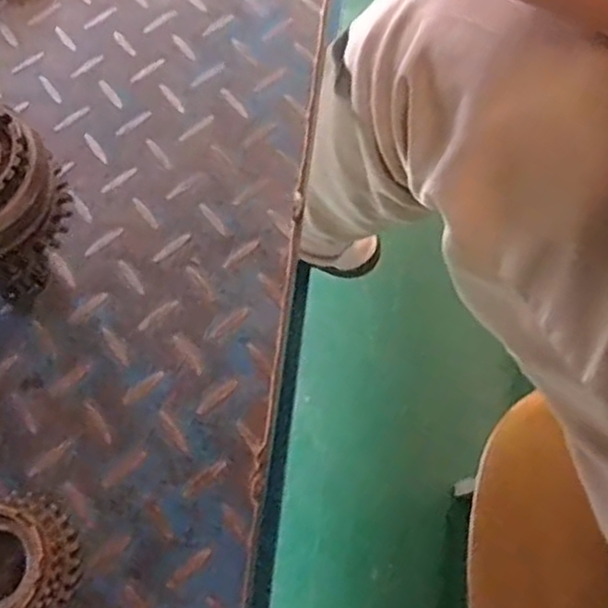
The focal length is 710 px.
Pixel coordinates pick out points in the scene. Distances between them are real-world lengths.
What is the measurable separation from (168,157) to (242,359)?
0.434 ft

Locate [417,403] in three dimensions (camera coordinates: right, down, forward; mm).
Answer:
(168, 148, 1070)

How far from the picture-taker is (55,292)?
1.238 ft

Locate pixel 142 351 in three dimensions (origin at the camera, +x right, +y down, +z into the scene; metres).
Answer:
(-0.084, 0.025, 0.365)

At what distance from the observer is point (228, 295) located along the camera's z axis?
37.6 centimetres

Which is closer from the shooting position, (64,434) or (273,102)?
(64,434)

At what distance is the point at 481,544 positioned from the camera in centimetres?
59.2

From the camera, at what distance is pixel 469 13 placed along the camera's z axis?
1.137ft

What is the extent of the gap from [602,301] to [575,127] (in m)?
0.109

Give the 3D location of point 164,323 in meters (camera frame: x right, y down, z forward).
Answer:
(-0.074, 0.010, 0.371)

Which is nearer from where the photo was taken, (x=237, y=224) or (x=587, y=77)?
(x=587, y=77)

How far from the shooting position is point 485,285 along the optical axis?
46.2cm

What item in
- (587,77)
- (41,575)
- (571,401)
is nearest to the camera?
(41,575)

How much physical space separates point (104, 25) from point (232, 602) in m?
0.349

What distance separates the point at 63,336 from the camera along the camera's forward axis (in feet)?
1.208

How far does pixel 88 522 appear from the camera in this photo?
33.2 cm

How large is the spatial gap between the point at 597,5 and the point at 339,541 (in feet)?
2.690

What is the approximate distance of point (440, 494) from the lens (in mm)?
1017

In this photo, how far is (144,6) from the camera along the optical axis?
1.486ft

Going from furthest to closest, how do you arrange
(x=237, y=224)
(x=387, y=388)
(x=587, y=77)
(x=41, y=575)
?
(x=387, y=388) → (x=237, y=224) → (x=587, y=77) → (x=41, y=575)

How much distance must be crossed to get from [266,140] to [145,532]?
0.226 meters

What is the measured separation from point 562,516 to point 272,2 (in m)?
0.457

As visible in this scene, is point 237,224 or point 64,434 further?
point 237,224
